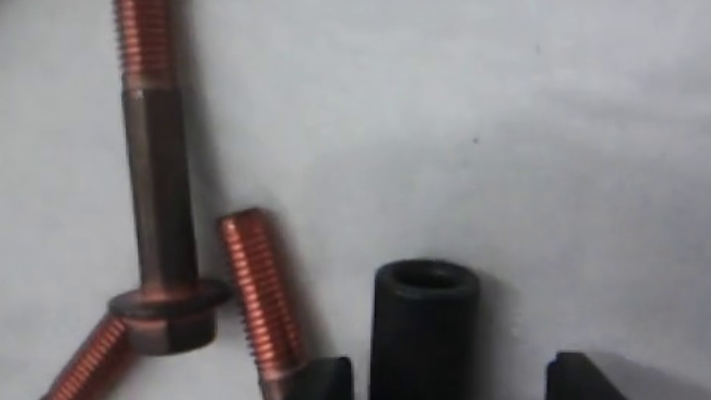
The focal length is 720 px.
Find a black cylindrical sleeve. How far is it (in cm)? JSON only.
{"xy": [422, 371], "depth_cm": 10.8}
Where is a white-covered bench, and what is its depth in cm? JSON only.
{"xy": [673, 83], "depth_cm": 10.8}
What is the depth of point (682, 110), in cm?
10.9
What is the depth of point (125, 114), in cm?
11.6
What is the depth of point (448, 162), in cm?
11.8
